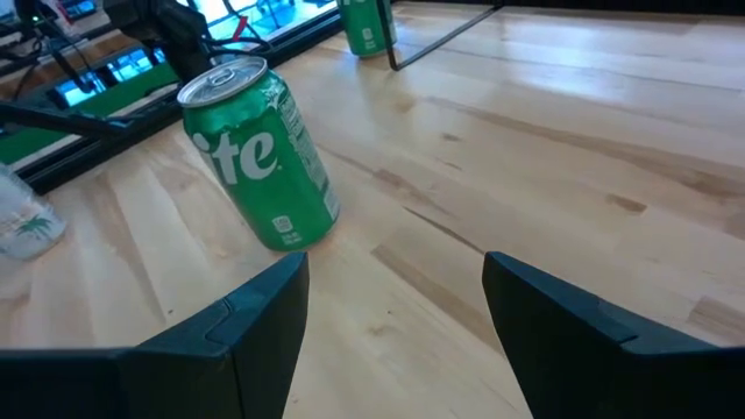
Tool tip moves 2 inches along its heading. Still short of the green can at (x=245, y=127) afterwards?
yes

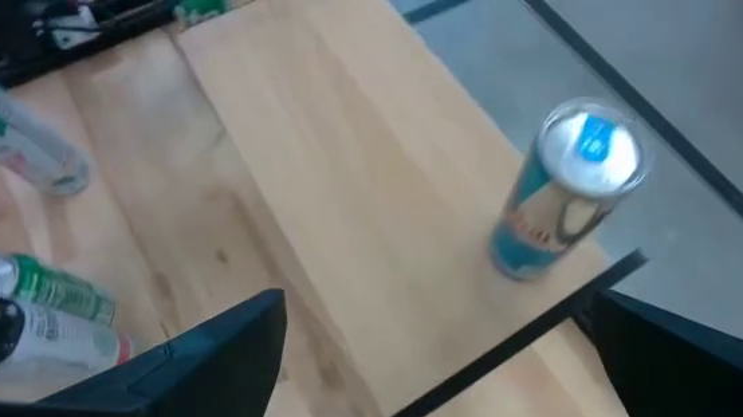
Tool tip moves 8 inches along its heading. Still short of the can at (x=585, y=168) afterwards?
no

